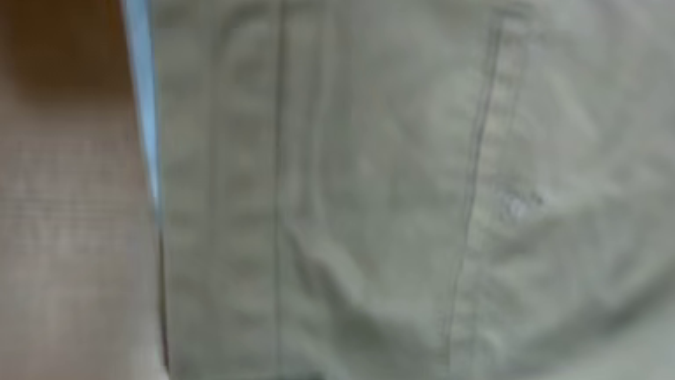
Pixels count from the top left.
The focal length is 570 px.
Distance of point (394, 335) from the lens (m)?
=> About 0.232 m
Tell me if point (85, 361) is nearer to the camera than 0.48 m. Write 1 for yes and 0 for no.
=> 1
What's the depth of point (443, 97) in this frame (m)?
=> About 0.206 m
Can you measure point (394, 335) to point (443, 97) (m)?
=> About 0.097 m
What's the camera's distance to point (352, 227) (m)?
=> About 0.211 m
In this picture, how far from the camera is point (572, 2) (m)?
=> About 0.210 m
I need the actual distance from point (352, 227) to point (370, 245), not the on-screen one. In m, please.
=> About 0.011 m
